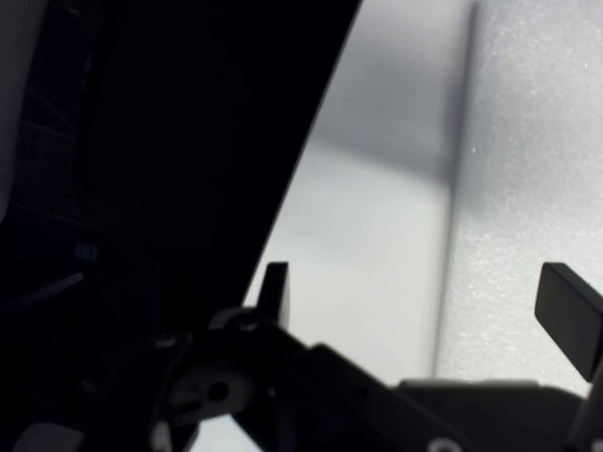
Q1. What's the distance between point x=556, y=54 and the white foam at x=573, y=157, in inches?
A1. ~1.7 inches

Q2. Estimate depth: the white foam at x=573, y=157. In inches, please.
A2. ~7.2 inches

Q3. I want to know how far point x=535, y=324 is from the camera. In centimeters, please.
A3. ~22.1 centimeters

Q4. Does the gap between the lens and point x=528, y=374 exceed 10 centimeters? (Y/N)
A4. Y

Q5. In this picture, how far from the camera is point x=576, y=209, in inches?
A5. ~7.6 inches

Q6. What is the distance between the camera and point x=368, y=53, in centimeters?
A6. ~17.2 centimeters

